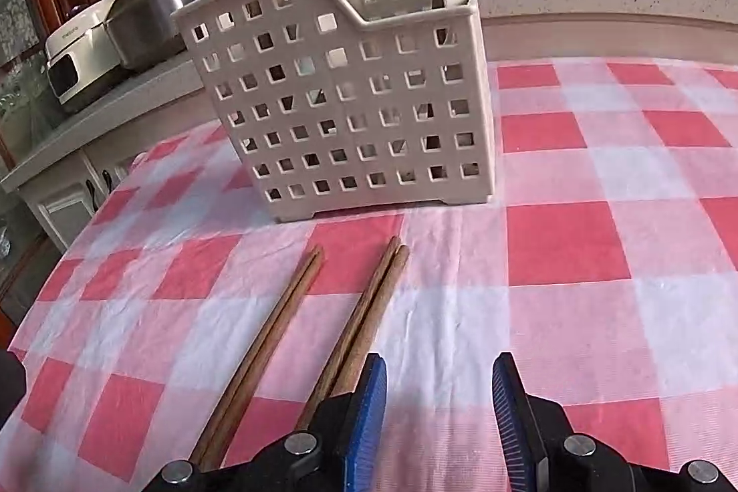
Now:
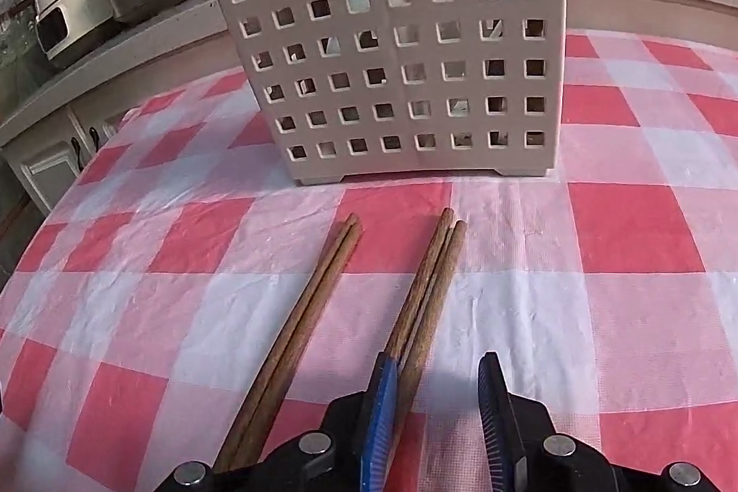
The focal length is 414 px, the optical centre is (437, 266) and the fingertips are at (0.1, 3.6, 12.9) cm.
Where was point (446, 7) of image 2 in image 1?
[375, 63]
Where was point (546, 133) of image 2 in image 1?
[479, 164]
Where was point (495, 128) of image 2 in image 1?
[434, 163]
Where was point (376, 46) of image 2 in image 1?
[324, 101]
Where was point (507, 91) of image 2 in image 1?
[438, 130]
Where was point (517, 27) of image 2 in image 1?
[437, 73]
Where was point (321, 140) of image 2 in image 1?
[291, 182]
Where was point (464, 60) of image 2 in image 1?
[397, 107]
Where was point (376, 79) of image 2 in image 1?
[328, 129]
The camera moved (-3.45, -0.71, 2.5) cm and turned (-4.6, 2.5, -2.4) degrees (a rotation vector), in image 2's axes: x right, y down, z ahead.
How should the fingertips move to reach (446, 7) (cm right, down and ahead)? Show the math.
Same point in image 1: (375, 63)
Lens distortion: too large to triangulate
Depth: about 13.5 cm
Right of the camera: about 0.3 cm
Down from the camera: about -9.9 cm
From the fingertips = (right, down, depth) - fingertips = (0.3, -9.9, 13.5) - (0.1, 3.6, 12.9) = (0.2, -13.5, 0.6) cm
If I closed now, would that point be between the fingertips? no
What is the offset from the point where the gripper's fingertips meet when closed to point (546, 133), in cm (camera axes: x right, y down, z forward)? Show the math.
Same point in image 1: (479, 164)
Lens distortion: too large to triangulate
Depth: about 17.6 cm
Right of the camera: about 5.0 cm
Down from the camera: about -6.0 cm
From the fingertips = (right, down, depth) - fingertips = (5.0, -6.0, 17.6) - (0.1, 3.6, 12.9) = (4.9, -9.6, 4.7) cm
If I closed now, would that point be between the fingertips? no
